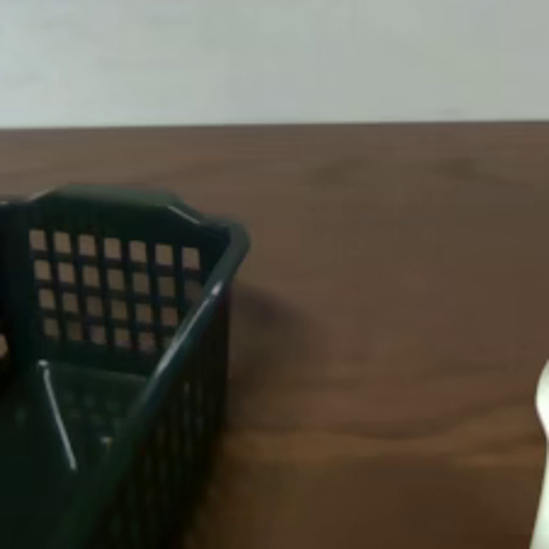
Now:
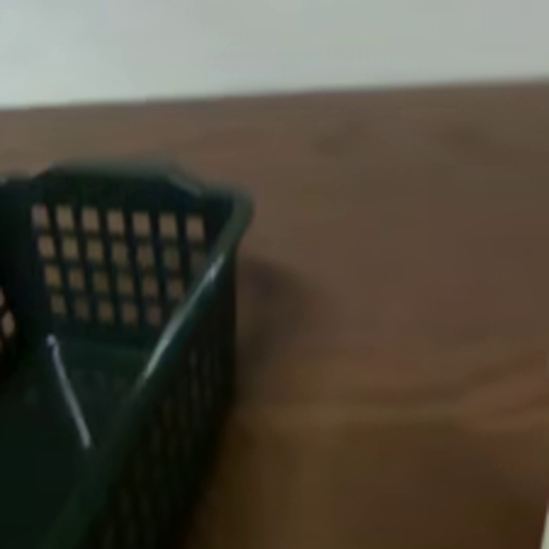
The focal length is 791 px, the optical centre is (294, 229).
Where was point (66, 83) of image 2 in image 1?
[65, 106]
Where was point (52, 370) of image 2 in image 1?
[42, 393]
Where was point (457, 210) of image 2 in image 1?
[448, 246]
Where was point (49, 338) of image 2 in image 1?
[41, 362]
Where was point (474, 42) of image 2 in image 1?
[469, 81]
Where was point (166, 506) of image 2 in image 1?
[154, 533]
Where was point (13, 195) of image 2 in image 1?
[11, 218]
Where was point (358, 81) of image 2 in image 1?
[353, 115]
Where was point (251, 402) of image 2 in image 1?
[239, 431]
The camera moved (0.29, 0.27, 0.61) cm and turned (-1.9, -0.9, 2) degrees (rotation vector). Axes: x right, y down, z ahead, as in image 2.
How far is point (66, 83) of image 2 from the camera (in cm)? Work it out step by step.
Same point in image 1: (65, 106)
Lens distortion: small
With the camera's turn undone = (65, 106) rotated by (1.9, 0.9, -2) degrees = (73, 87)
Shift in x = 73 - 66 = 7 px, too small to triangulate
Depth by eye ≈ 61.5 cm
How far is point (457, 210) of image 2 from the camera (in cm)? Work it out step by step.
Same point in image 1: (448, 246)
Lens distortion: small
With the camera's turn undone = (448, 246) rotated by (1.9, 0.9, -2) degrees = (461, 214)
Shift in x = 461 - 457 = 4 px, too small to triangulate
Depth by eye ≈ 45.1 cm
